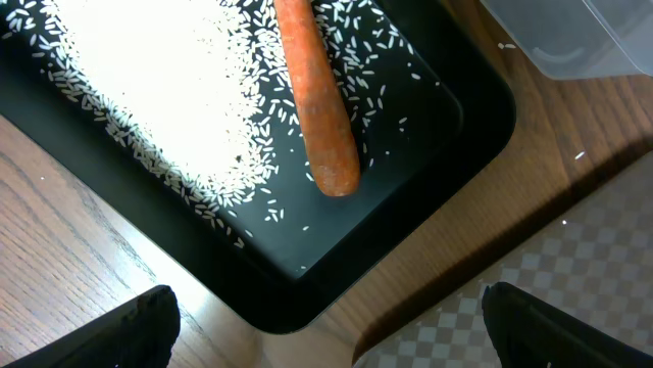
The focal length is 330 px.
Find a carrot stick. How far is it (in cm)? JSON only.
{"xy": [324, 124], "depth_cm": 18.0}
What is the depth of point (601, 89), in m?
0.209
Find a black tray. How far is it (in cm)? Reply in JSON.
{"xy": [255, 275], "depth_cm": 21.6}
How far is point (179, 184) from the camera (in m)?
0.204
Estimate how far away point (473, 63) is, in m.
0.169
